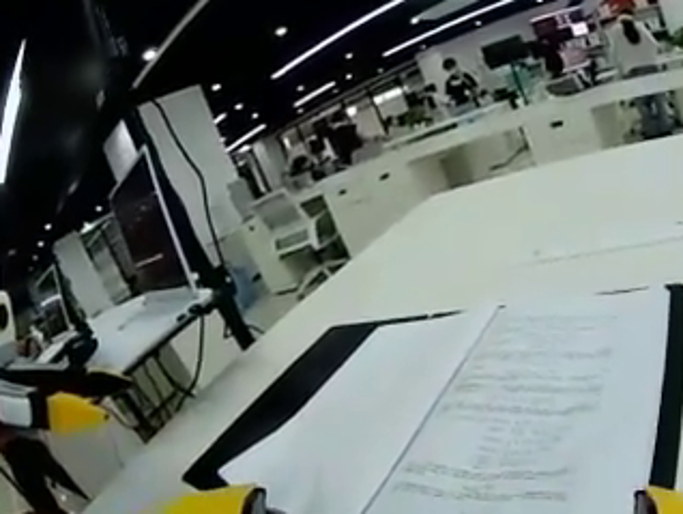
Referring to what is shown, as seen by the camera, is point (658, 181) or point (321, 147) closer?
point (658, 181)

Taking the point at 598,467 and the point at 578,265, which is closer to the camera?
the point at 598,467

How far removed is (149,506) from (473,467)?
15.44 inches

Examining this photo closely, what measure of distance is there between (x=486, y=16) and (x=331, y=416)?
6606 millimetres

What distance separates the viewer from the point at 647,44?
3283mm

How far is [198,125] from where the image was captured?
16.087 feet

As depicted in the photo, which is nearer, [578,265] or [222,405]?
[578,265]

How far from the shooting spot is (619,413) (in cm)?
24.4

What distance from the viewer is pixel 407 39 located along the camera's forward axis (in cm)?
574.2

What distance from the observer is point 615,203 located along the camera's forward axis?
61.3cm

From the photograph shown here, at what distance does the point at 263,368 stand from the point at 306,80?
573.1cm

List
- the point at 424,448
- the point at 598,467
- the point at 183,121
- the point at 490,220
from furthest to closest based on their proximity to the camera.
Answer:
1. the point at 183,121
2. the point at 490,220
3. the point at 424,448
4. the point at 598,467

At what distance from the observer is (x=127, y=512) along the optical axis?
45.2 centimetres

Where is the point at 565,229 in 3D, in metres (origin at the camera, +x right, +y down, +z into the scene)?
(0.326, -0.046, 0.609)

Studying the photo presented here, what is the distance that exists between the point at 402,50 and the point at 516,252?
5.941 m

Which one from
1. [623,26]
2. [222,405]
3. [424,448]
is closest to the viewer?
[424,448]

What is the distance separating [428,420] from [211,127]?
518.2 centimetres

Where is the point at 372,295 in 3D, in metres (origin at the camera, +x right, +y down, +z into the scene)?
(0.050, 0.063, 0.735)

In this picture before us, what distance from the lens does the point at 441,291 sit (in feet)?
2.021

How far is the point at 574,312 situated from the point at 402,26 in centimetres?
616.7

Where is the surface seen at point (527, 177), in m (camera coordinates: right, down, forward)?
(0.439, -0.200, 1.020)

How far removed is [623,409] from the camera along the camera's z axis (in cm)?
24.5

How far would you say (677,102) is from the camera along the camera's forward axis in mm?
3582
